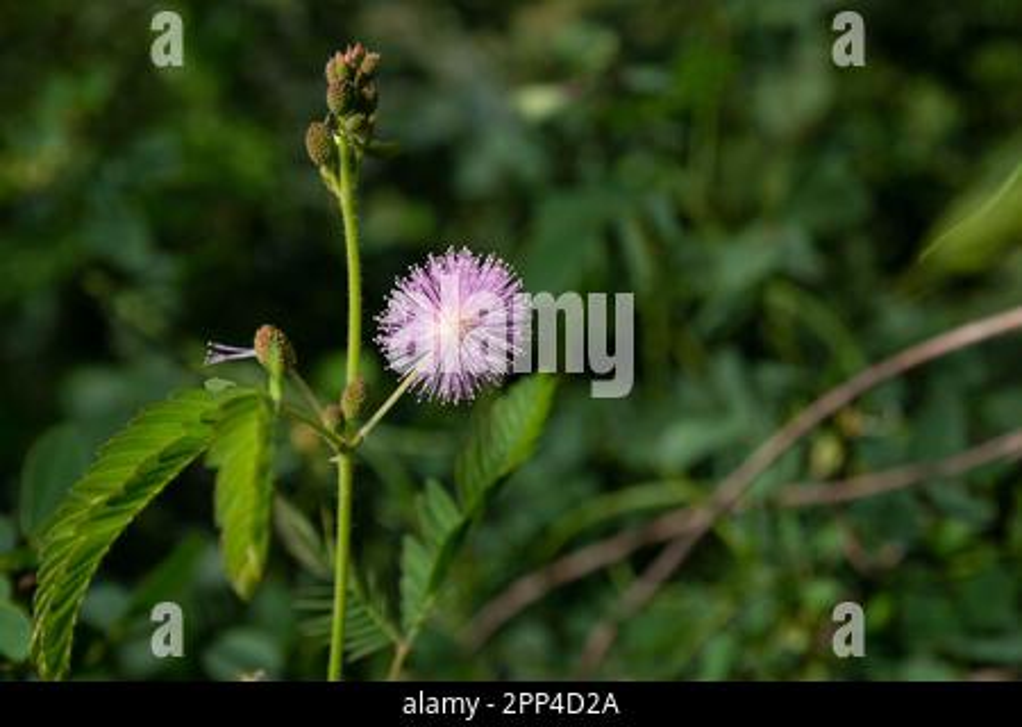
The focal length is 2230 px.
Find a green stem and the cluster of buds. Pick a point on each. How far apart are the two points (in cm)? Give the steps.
Green stem: at (350, 375), depth ~ 26.0 cm
Cluster of buds: at (346, 105), depth ~ 25.9 cm
Offset in the image plane ~ 3.1 cm
Depth offset = 26.0 - 25.9 = 0.1 cm
Distance = sqrt(offset in the image plane**2 + depth offset**2) = sqrt(3.1**2 + 0.1**2) = 3.1 cm
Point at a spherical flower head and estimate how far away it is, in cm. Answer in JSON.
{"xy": [455, 326], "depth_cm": 26.5}
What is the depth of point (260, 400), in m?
0.243
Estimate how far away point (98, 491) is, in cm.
25.1
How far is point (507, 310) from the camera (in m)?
0.269
